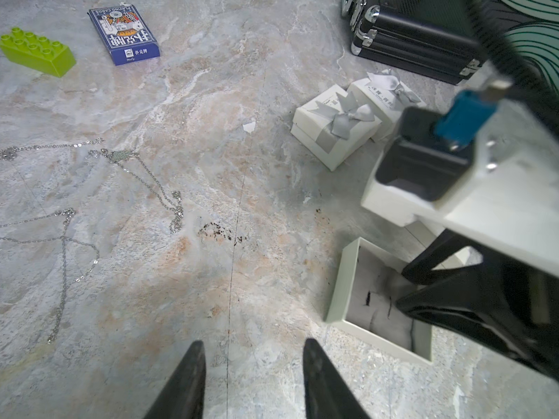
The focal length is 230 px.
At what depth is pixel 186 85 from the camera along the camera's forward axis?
296 mm

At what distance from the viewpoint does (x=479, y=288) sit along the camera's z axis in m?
0.144

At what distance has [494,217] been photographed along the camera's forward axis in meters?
0.113

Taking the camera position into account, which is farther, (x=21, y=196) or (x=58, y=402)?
(x=21, y=196)

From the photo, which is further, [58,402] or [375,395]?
[375,395]

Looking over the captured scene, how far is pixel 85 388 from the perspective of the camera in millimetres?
145

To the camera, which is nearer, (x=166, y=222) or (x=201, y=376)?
(x=201, y=376)

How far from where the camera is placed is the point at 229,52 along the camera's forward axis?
348 mm

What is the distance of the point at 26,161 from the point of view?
201 millimetres

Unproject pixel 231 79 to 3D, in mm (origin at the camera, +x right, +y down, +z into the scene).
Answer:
(-68, -168, 321)

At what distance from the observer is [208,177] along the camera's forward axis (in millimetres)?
244

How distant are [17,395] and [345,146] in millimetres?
324

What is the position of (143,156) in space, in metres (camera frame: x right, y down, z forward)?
(-0.145, -0.052, 0.235)

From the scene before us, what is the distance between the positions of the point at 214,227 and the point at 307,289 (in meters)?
0.102

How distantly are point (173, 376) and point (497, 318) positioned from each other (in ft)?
0.522

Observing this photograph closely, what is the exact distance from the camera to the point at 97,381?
148mm

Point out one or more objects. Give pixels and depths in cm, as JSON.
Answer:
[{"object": "black hard case", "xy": [412, 39], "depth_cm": 39.2}, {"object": "grey marbled table", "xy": [250, 91], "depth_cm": 32.0}]

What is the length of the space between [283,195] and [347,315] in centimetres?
12.2
